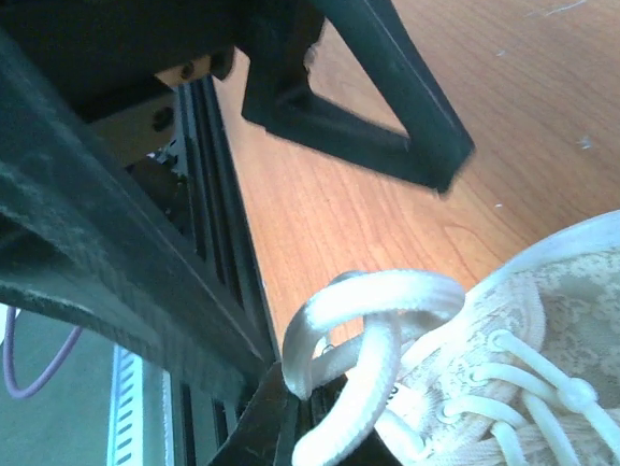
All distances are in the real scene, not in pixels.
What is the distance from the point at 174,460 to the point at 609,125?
1.052ft

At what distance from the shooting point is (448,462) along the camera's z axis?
0.407 feet

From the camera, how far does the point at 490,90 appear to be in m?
0.26

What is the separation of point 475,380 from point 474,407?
0.040ft

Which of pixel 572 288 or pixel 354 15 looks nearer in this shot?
pixel 354 15

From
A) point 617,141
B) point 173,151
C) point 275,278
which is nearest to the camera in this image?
point 617,141

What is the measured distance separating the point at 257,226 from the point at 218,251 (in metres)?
0.04

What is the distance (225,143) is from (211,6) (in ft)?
1.03

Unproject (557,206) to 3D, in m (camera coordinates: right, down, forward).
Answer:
(0.121, -0.013, 0.208)

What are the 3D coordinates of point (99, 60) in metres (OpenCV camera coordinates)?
(-0.050, -0.041, 0.099)

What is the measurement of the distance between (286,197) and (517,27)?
0.634 ft

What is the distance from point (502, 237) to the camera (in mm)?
216

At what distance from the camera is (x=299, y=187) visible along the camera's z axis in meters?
0.33

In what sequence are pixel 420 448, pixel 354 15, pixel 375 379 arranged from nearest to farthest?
pixel 375 379 < pixel 354 15 < pixel 420 448

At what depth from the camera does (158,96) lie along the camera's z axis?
0.375ft

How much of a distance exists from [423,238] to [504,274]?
8.1cm

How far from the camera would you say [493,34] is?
281 mm

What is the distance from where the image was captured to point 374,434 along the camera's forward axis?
2.42 inches

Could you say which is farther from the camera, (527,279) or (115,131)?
(527,279)

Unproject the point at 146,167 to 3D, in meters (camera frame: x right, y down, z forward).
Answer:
(-0.151, -0.060, 0.383)

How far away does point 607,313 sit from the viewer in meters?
0.14

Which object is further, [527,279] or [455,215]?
[455,215]

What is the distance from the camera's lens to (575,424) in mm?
122
